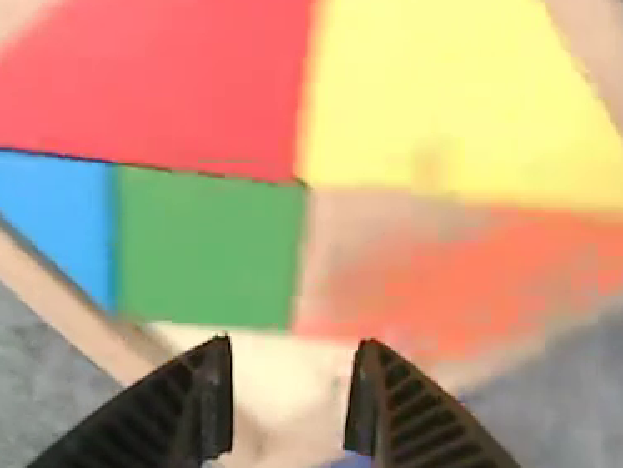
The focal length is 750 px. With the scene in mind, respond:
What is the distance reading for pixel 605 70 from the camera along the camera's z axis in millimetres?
134

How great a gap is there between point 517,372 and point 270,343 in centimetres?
5.7

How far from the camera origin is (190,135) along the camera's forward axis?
14.1 centimetres

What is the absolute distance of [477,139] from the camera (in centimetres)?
14.0

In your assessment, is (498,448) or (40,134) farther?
(40,134)

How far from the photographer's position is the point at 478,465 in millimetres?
98

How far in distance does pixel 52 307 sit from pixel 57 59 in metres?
0.05

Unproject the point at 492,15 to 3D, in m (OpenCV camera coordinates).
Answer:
(0.030, -0.037, 0.129)

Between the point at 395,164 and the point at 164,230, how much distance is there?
4.8cm

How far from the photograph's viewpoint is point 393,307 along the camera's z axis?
16.0cm

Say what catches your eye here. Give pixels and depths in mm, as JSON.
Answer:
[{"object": "yellow triangle", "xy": [445, 62], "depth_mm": 133}, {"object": "blue triangle", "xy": [37, 194], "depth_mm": 147}, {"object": "green square", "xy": [209, 245], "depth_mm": 153}, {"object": "red triangle", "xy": [180, 44], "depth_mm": 132}]

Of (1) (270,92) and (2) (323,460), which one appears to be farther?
(2) (323,460)

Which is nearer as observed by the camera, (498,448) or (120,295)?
(498,448)

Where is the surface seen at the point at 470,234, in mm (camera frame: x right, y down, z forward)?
(31, 0, 151)

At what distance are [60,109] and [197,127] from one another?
0.03 m

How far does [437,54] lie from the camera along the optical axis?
0.13 metres

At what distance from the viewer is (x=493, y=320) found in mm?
162

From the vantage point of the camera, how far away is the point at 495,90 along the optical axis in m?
0.14
